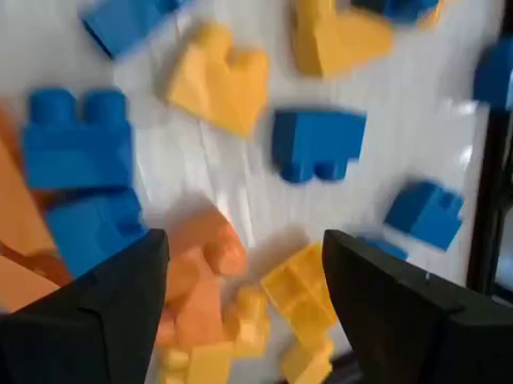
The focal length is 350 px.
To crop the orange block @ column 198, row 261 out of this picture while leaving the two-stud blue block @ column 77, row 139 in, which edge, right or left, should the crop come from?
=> Right.
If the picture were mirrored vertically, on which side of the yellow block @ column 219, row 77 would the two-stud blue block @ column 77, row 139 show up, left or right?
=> Left.
